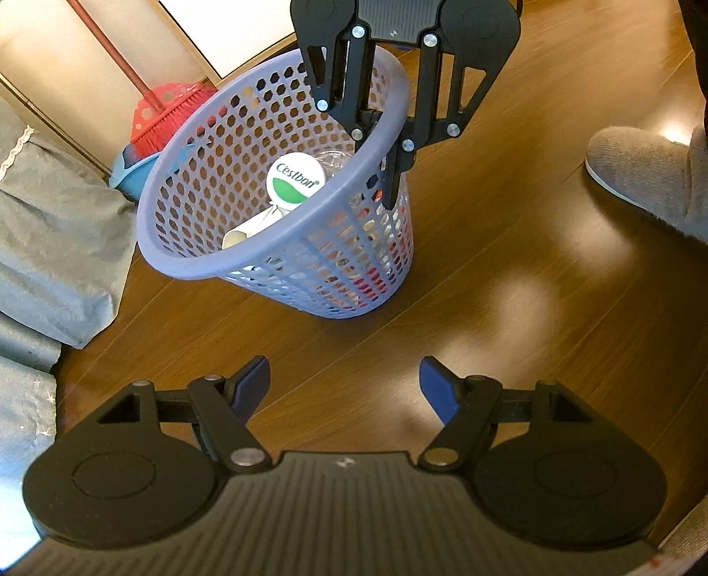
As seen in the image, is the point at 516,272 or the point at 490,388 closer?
the point at 490,388

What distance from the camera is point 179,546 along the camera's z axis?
3.7 cm

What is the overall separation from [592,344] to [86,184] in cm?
88.5

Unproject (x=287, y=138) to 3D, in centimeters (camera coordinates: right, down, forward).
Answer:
(-6.6, -15.2, 31.4)

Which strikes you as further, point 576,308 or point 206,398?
point 576,308

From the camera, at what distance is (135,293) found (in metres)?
0.565

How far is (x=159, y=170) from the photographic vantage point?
24.0cm

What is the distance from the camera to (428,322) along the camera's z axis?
0.338m

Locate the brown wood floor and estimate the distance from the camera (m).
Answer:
(486, 310), 0.319 m

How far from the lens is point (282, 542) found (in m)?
0.042

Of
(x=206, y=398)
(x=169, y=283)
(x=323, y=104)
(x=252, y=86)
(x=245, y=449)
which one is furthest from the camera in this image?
(x=169, y=283)

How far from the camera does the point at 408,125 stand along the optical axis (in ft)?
0.540

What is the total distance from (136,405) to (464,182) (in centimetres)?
40.4

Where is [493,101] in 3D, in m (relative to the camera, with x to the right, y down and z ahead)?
(0.216, -0.286, 0.425)

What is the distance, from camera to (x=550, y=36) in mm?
450

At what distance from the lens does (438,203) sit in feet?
1.279

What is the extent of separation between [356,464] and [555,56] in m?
0.701

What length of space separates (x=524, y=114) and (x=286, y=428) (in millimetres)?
522

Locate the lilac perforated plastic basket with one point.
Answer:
[186,177]
